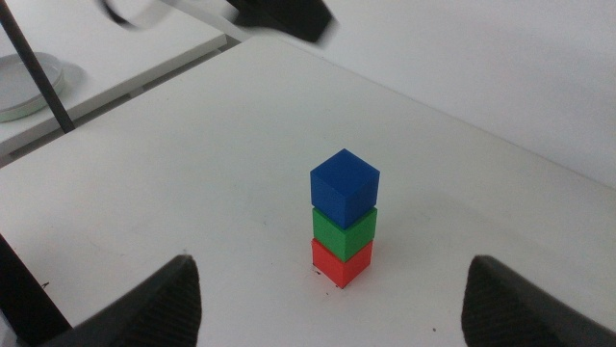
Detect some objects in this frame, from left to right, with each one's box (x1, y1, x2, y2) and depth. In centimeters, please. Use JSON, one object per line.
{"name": "white round plate", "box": [0, 52, 64, 122], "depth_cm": 74.2}
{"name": "blue cube", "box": [310, 149, 380, 228], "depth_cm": 41.0}
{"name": "red cube", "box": [312, 239, 372, 288], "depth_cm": 48.8}
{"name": "green cube", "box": [313, 207, 377, 262], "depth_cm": 44.9}

